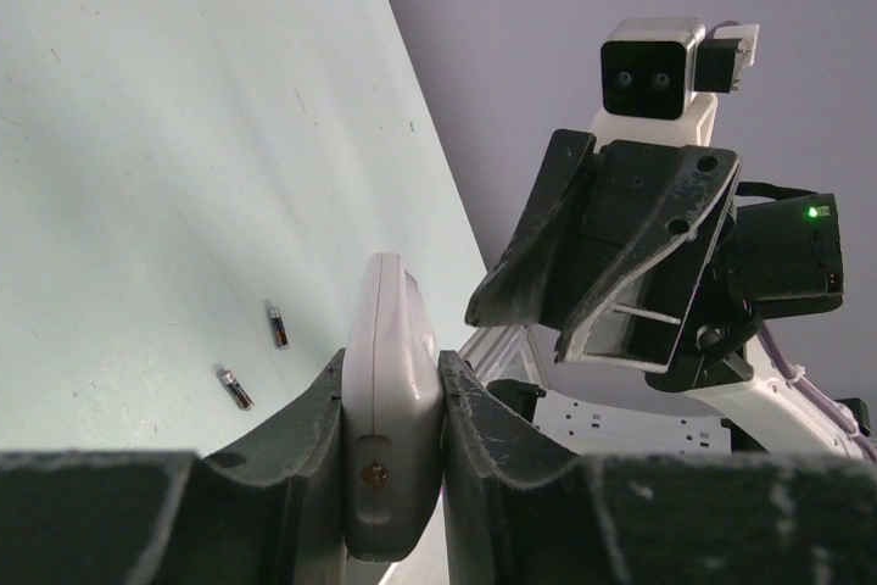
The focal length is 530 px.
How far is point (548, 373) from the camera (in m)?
0.953
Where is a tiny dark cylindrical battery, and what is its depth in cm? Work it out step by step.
Position in the image: (228, 378)
Edges: (221, 370), (249, 409)
Apparent size = √((249 - 221)² + (409 - 370)²) = 48 px
True size ≈ 4.5 cm
Distance = focal length · true size / apparent size = 530 · 4.5 / 48 = 49.7 cm
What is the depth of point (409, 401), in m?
0.103
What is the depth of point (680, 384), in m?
0.351
